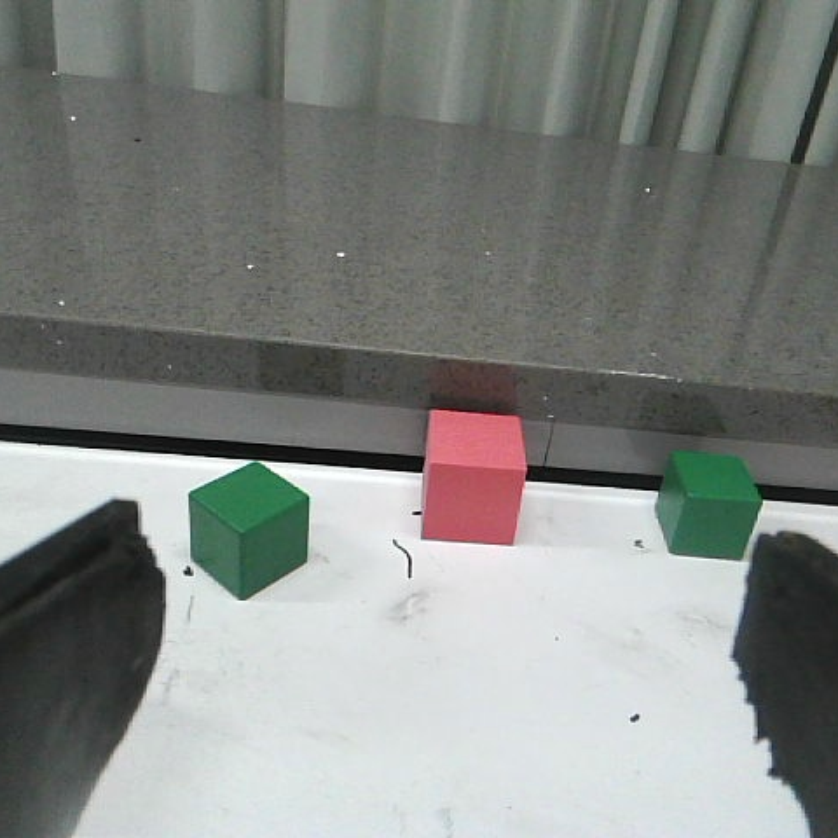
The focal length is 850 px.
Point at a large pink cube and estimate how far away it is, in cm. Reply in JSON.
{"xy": [475, 467], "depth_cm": 51.2}
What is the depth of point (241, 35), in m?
1.058
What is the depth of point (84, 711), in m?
0.088
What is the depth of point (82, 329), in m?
0.538
